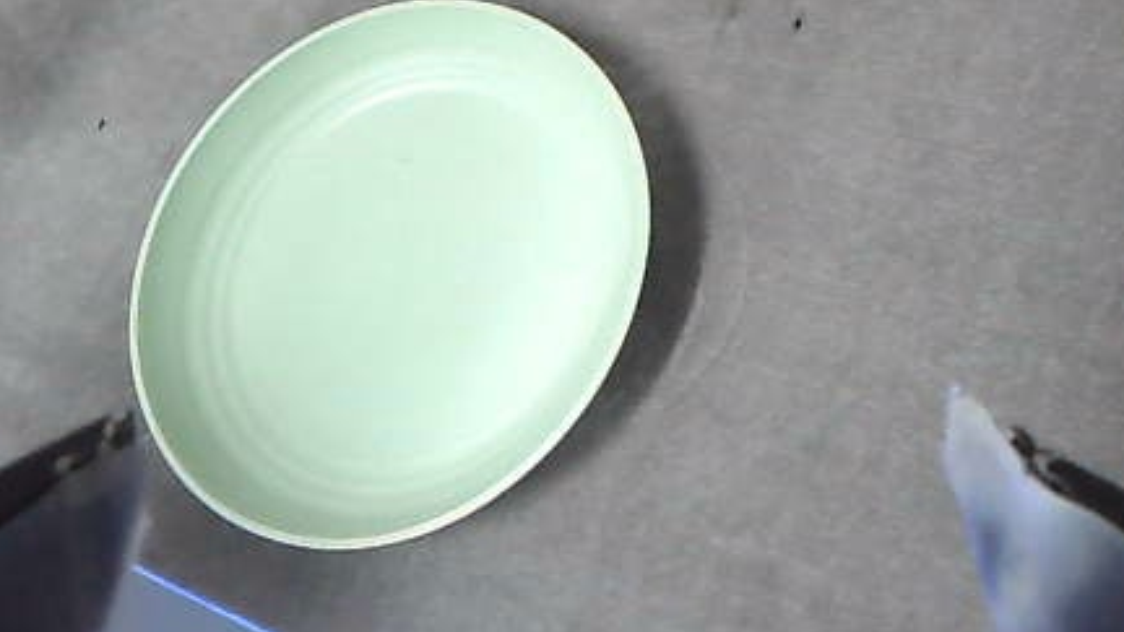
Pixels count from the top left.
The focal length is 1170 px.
Input: I'd like to know the width of the plate. A rough figure will do.
Output: It's about 19 cm across.
Input: Let me know the depth of the plate. A rough figure will do.
Output: The camera is 42 cm from the plate.
